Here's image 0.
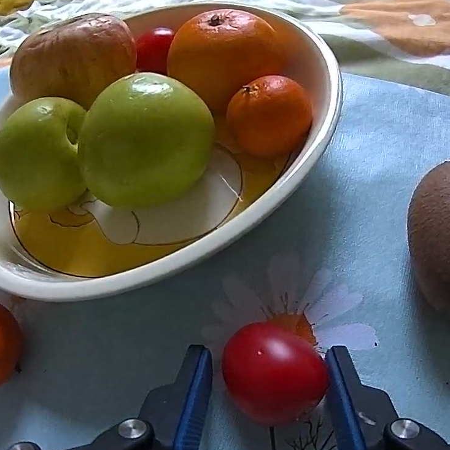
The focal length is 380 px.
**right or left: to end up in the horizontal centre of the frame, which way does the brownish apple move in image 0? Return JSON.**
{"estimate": "right"}

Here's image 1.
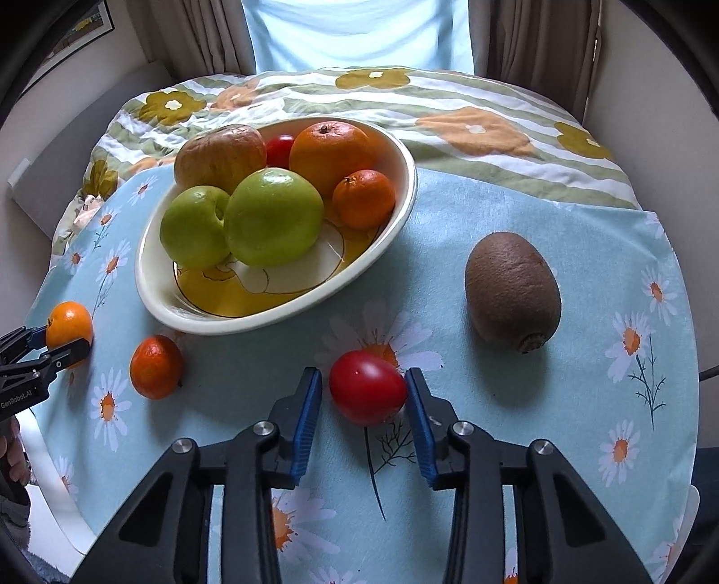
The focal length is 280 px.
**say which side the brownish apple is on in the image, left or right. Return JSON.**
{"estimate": "left"}

